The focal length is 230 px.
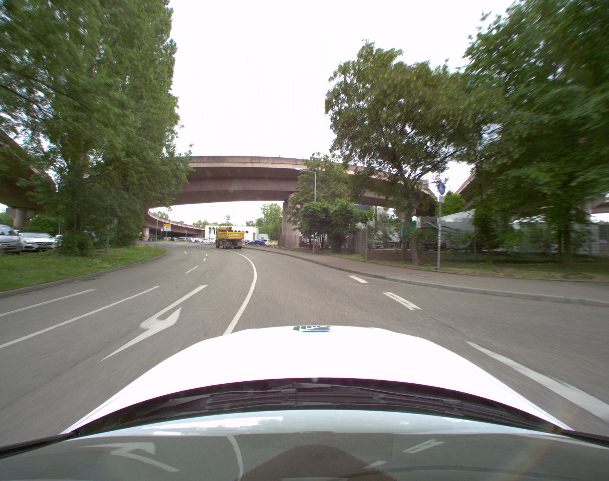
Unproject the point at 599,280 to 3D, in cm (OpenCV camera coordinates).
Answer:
(949, 134, 743)

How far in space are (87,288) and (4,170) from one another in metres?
4.19

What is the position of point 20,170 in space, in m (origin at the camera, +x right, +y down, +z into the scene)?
(-10.90, -2.56, 8.63)

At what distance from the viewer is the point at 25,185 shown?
10.9 meters

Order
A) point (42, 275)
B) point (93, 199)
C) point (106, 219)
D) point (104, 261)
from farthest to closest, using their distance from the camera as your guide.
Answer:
point (93, 199)
point (106, 219)
point (104, 261)
point (42, 275)

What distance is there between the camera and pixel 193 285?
8.12 m

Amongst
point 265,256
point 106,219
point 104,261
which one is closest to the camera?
point 104,261

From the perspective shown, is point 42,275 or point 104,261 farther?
point 104,261

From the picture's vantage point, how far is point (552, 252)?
15.6 meters

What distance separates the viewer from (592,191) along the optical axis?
757 centimetres

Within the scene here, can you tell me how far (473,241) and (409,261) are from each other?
6.82 metres

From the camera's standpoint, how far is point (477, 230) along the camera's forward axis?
17570 mm

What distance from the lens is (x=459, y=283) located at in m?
7.03

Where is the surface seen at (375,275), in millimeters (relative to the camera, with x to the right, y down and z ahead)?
(2607, 1411, 8927)

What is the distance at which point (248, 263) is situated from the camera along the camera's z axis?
50.1 feet

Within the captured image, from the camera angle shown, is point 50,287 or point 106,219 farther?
point 106,219

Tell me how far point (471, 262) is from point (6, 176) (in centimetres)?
2401

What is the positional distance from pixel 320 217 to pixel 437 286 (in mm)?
14244

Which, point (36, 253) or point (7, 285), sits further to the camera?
point (36, 253)

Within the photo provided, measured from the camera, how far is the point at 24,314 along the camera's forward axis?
4.98 m

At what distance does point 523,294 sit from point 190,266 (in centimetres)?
1499

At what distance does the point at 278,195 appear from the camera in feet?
128

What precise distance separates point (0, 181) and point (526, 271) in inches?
760
